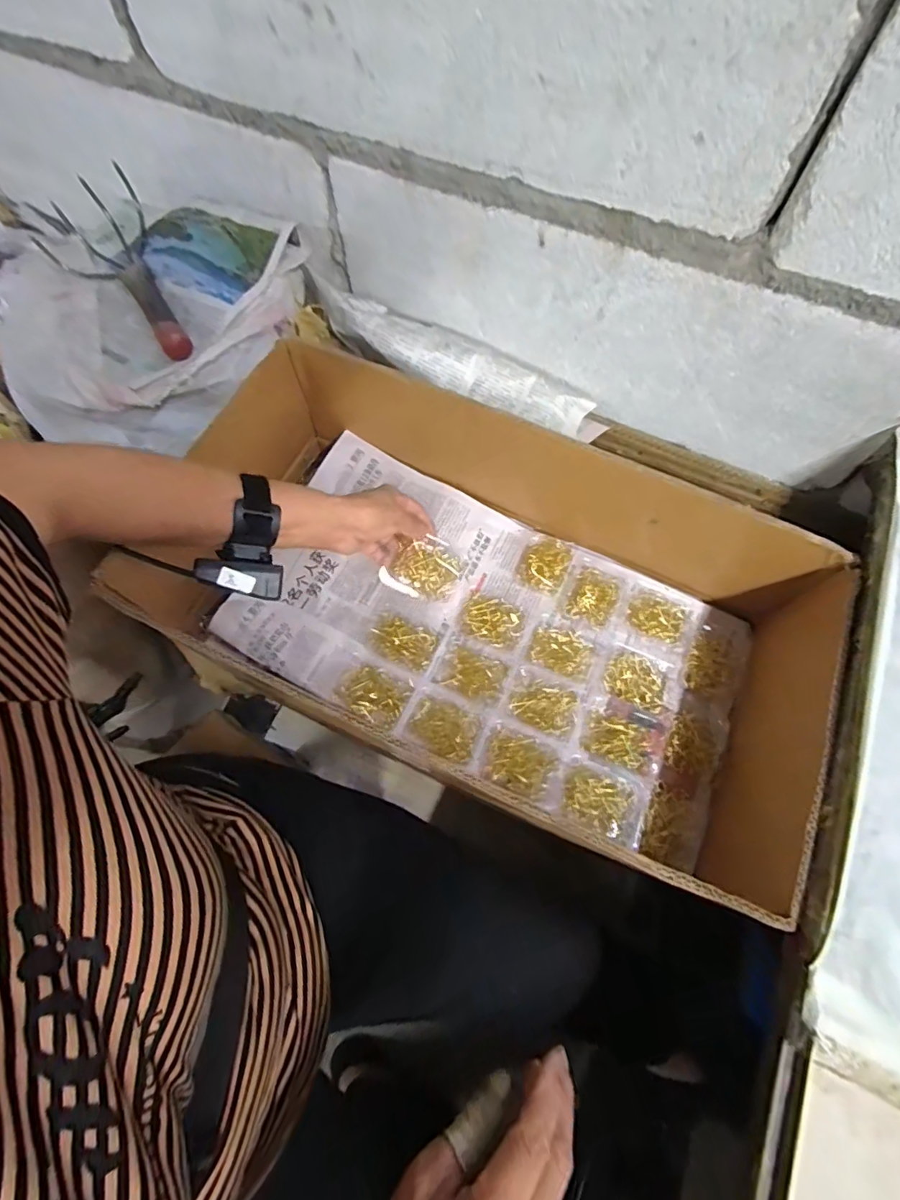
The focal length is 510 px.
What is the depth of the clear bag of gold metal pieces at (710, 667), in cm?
56.5
